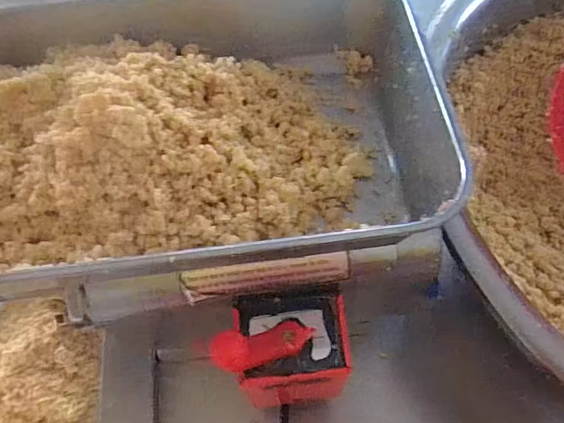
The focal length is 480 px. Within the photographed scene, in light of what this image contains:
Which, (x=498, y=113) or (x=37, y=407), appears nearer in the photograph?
(x=498, y=113)

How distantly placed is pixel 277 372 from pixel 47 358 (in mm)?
500

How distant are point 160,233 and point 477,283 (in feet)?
0.734

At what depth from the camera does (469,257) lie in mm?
347

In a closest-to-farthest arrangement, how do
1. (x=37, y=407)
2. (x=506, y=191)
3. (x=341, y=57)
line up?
(x=341, y=57) < (x=506, y=191) < (x=37, y=407)

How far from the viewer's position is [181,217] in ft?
0.920

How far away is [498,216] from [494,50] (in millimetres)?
209

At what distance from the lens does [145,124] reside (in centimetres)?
27.4

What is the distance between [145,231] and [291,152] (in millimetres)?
110

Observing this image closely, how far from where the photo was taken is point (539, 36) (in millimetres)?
566

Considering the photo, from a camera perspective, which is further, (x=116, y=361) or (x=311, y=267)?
(x=116, y=361)

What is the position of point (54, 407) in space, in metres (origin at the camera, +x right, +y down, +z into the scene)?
(-0.327, 0.282, 0.702)

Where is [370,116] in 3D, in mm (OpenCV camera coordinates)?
(65, -70, 350)

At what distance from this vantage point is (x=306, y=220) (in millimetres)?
307

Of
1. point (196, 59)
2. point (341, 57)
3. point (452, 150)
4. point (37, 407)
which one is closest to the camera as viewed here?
point (452, 150)

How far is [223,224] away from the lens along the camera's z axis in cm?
28.1

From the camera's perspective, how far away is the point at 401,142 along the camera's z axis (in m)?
0.322

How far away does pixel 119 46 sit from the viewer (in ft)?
1.101

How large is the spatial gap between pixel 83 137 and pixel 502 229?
39.1 cm

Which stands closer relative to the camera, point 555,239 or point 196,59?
point 196,59

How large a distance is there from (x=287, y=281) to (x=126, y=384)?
0.234 metres

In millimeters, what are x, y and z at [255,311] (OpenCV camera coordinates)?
(-19, 71, 344)

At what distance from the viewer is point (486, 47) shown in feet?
1.849
